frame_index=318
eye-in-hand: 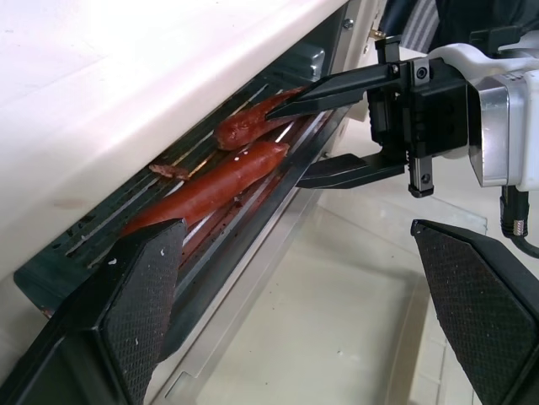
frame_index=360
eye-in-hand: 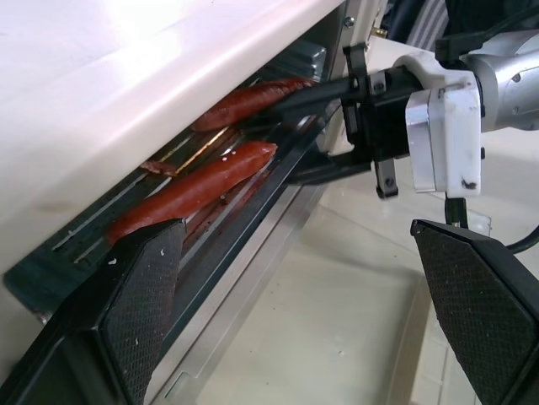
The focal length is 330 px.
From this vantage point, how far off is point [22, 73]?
~0.082 m
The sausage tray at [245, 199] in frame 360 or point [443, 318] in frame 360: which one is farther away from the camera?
the sausage tray at [245, 199] in frame 360
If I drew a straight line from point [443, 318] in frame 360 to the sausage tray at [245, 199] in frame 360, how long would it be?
~0.118 m
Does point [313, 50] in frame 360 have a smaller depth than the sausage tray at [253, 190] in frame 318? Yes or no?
no
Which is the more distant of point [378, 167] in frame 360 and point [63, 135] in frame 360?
point [378, 167] in frame 360
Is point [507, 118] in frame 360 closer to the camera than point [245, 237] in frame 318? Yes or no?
no
